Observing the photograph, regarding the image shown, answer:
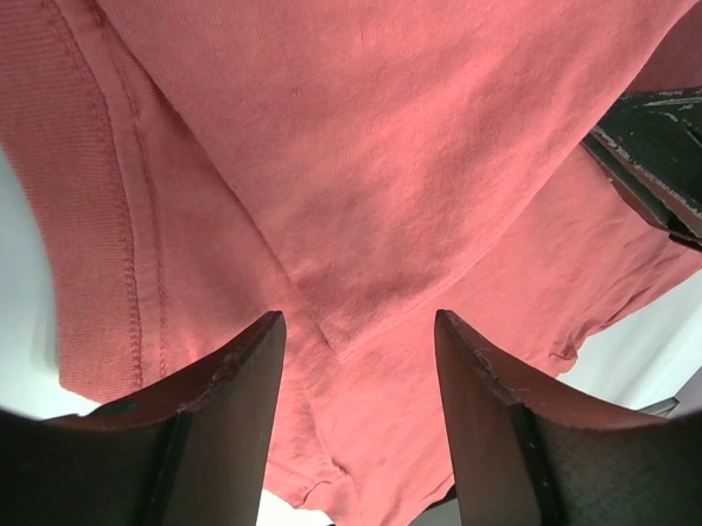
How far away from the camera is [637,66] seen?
6.29 inches

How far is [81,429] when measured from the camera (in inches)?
1.84

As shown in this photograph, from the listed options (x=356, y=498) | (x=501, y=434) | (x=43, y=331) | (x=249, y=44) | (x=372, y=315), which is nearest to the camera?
(x=501, y=434)

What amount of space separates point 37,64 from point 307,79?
0.059 m

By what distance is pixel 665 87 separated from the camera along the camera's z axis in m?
0.217

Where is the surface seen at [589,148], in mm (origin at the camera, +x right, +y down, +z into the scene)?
(105, -51, 203)

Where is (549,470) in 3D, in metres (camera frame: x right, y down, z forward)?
(0.026, 0.028, 0.061)

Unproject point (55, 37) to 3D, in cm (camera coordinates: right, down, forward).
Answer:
(-5.9, -4.5, 9.4)

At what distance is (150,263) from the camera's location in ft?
0.446

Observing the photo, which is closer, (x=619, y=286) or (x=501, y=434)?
(x=501, y=434)

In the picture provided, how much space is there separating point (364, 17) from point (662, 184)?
13.5 cm

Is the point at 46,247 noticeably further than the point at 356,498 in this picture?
No

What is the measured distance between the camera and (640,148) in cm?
17.9

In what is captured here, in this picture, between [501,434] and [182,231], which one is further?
[182,231]

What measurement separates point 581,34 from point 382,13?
0.245 feet

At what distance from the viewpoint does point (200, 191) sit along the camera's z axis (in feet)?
0.429

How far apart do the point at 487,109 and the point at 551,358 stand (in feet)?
0.780

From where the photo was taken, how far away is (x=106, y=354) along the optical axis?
146 millimetres

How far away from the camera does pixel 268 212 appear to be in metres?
0.143

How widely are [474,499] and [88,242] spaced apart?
114 millimetres

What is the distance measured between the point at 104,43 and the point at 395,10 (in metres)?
0.069

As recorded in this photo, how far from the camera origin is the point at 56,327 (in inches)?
5.33

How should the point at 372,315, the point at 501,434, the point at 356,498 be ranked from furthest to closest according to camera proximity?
the point at 356,498, the point at 372,315, the point at 501,434
